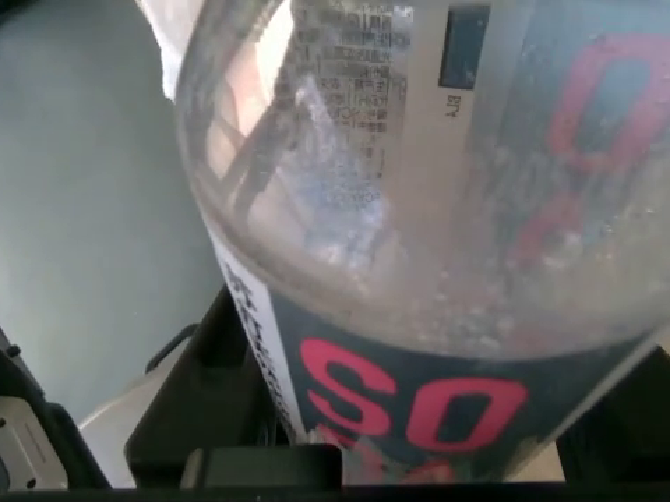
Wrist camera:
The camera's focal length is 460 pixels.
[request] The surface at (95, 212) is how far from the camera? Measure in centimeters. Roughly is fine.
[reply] I'd estimate 137 cm.
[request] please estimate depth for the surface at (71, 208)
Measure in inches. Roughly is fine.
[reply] It's about 54 in away.
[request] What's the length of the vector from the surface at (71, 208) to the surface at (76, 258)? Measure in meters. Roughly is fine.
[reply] Close to 0.16 m.
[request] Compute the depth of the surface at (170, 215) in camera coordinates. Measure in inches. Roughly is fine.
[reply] The surface at (170, 215) sits about 54 in away.
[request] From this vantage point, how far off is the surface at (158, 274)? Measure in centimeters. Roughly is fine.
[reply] Roughly 131 cm.
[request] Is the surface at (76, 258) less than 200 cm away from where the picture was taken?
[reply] Yes
